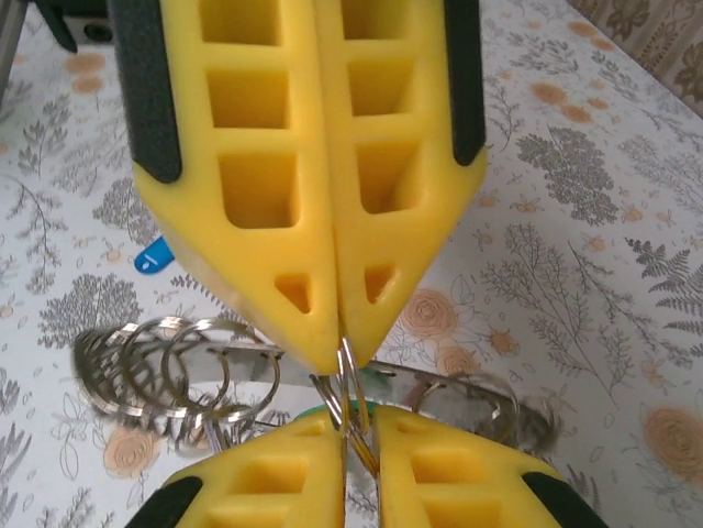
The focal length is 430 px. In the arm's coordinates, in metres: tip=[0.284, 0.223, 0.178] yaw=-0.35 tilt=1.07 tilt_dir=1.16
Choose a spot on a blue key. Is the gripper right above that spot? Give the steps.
Blue key: pixel (157, 255)
Going straight down, the gripper lands at: (360, 427)
Offset right in the picture ≈ -0.124 m
Offset up in the picture ≈ 0.160 m
Picture right, in the arm's axes = (cos(yaw), sin(yaw)) = (cos(-0.35), sin(-0.35)) = (0.939, -0.343)
Picture up, in the arm's axes = (-sin(yaw), cos(yaw)) = (0.343, 0.939)
Move = offset right × picture right + offset up × picture up = -0.124 × (0.939, -0.343) + 0.160 × (0.343, 0.939) = (-0.062, 0.193) m
Target = tip + move = (0.284, 0.223) + (-0.062, 0.193) = (0.222, 0.416) m
Distance to move = √((-0.062)² + 0.193²) = 0.203 m
Lined up (within 0.02 m)? 0.203 ≥ 0.02, so no
